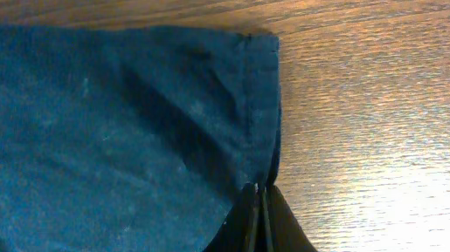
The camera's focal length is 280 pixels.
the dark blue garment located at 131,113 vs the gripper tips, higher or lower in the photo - Higher.
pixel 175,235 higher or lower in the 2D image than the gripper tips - Lower.
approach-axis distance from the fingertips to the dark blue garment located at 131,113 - 4.0 cm.
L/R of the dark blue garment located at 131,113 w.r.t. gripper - Left.
